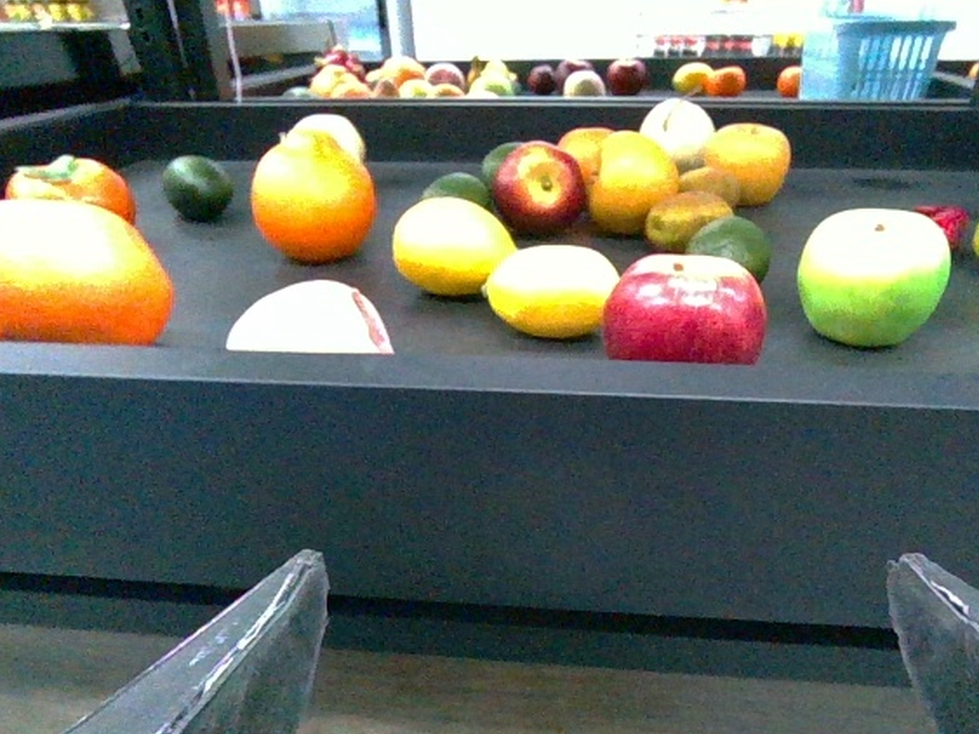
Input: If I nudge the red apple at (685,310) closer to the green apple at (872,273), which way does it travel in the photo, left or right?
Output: right
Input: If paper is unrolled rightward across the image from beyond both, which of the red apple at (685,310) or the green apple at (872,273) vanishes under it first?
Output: the red apple
